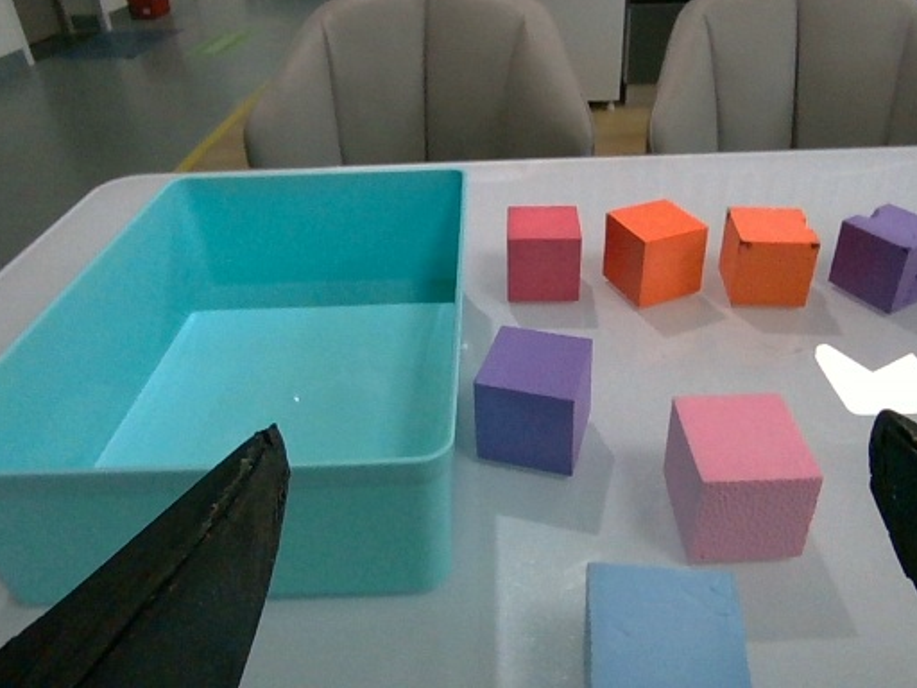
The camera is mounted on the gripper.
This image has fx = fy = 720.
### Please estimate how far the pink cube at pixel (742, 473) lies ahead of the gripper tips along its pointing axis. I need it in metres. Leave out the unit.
0.168

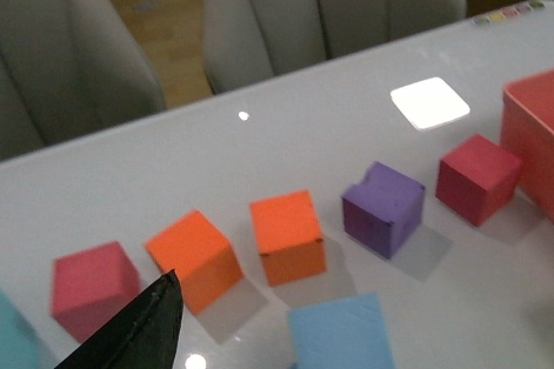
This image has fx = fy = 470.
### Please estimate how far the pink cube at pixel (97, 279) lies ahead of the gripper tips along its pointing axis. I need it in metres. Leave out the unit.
0.224

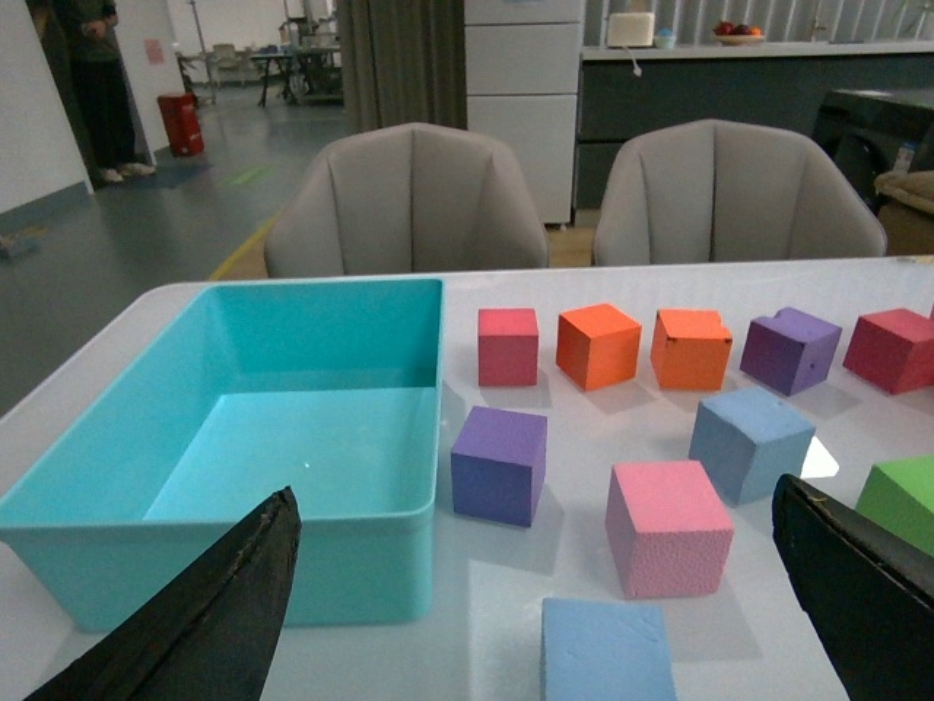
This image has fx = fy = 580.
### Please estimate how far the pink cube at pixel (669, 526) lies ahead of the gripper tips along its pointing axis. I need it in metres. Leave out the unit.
0.169

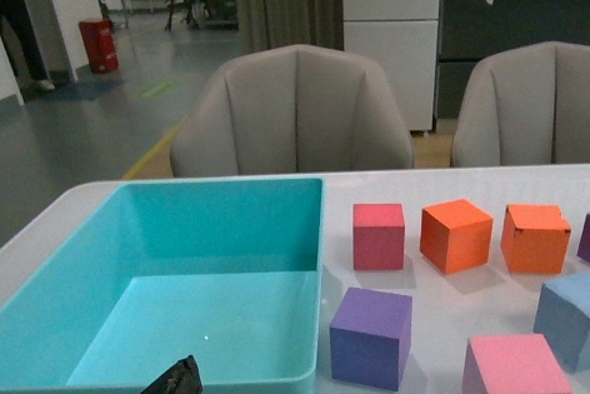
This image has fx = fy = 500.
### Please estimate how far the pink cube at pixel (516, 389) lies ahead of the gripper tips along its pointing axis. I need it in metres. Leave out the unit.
0.169

